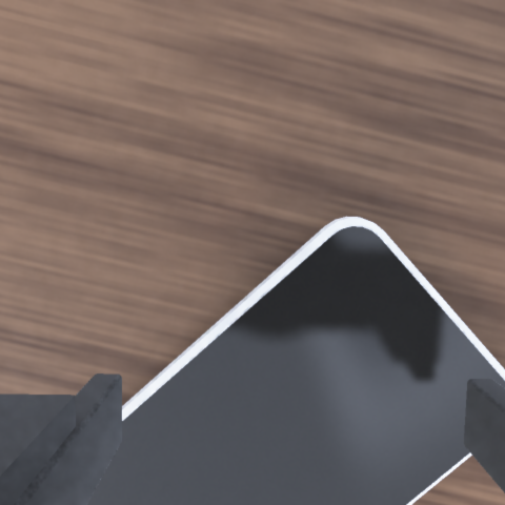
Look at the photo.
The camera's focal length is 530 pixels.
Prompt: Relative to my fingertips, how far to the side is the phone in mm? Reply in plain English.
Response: That's 5 mm to the right.

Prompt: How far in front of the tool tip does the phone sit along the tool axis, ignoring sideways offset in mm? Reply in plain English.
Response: Roughly 19 mm.

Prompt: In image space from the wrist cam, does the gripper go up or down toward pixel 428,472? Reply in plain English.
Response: Go down to aim at pixel 428,472.

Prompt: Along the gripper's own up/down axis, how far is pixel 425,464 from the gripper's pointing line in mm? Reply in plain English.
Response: Approximately 24 mm down.

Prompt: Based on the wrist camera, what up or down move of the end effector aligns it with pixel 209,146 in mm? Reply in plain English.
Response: Go 62 mm up.

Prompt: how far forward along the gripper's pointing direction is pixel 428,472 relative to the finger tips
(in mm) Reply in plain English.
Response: Pixel 428,472: 20 mm.

